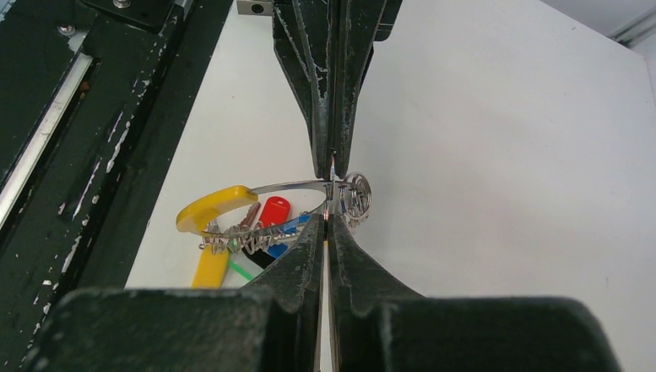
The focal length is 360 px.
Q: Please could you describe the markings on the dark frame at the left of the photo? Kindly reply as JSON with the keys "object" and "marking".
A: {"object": "dark frame", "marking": "pale scuffs and chipped spots"}
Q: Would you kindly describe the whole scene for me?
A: Black gripper fingers reach in from the top and bottom of the view and meet around a shiny metal ring with coiled ends. Yellow, red, blue, black and green pieces are gathered around the ring, above a plain white surface. A dark, scuffed frame with a pale metal strip runs along the left side.
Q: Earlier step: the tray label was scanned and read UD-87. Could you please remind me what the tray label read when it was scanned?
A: The tray label read UD-87.
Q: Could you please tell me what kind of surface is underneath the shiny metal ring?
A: A plain white surface is underneath the metal ring.
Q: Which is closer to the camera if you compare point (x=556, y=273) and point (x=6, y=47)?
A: Point (x=6, y=47)
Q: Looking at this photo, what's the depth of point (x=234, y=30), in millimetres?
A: About 372 mm
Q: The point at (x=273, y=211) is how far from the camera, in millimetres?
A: About 319 mm
